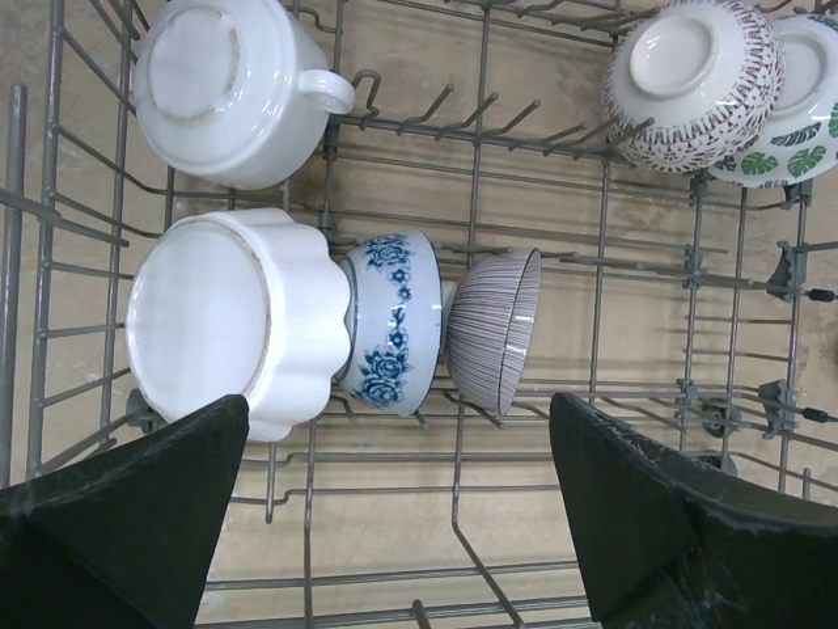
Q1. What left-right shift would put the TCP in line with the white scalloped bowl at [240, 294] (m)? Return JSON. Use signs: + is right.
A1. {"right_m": -0.085}

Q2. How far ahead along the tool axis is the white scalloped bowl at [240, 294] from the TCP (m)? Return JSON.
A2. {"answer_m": 0.102}

